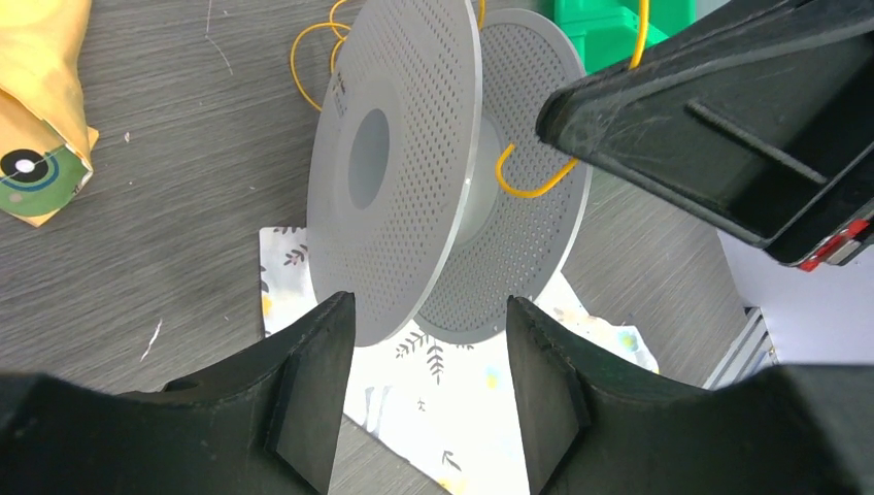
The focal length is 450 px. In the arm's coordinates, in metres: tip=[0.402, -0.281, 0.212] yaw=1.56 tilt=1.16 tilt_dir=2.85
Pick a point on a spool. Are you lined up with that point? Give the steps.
Spool: pixel (429, 242)
Spot straight below the gripper: (284, 324)
Error right in the picture ≈ 0.012 m
Error up in the picture ≈ 0.026 m
Picture right, in the arm's axes = (cos(yaw), sin(yaw)) = (cos(1.56), sin(1.56)) = (0.011, 1.000)
Picture up, in the arm's axes = (-sin(yaw), cos(yaw)) = (-1.000, 0.011)
Move = error right · picture right + error up · picture up = 0.012 · (0.011, 1.000) + 0.026 · (-1.000, 0.011) = (-0.026, 0.012) m
New position = tip + move = (0.402, -0.281) + (-0.026, 0.012) = (0.376, -0.269) m
Length of the move = √((-0.026)² + 0.012²) = 0.029 m
Lined up (within 0.02 m)? 0.029 ≥ 0.02, so no
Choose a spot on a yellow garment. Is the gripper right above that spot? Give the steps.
Yellow garment: pixel (46, 136)
Spot straight below the gripper: (284, 324)
Error right in the picture ≈ -0.136 m
Error up in the picture ≈ 0.096 m
Picture right, in the arm's axes = (cos(yaw), sin(yaw)) = (cos(1.56), sin(1.56)) = (0.011, 1.000)
Picture up, in the arm's axes = (-sin(yaw), cos(yaw)) = (-1.000, 0.011)
Move = error right · picture right + error up · picture up = -0.136 · (0.011, 1.000) + 0.096 · (-1.000, 0.011) = (-0.097, -0.135) m
New position = tip + move = (0.402, -0.281) + (-0.097, -0.135) = (0.305, -0.416) m
Length of the move = √((-0.097)² + (-0.135)²) = 0.166 m
Lined up (within 0.02 m)? 0.166 ≥ 0.02, so no
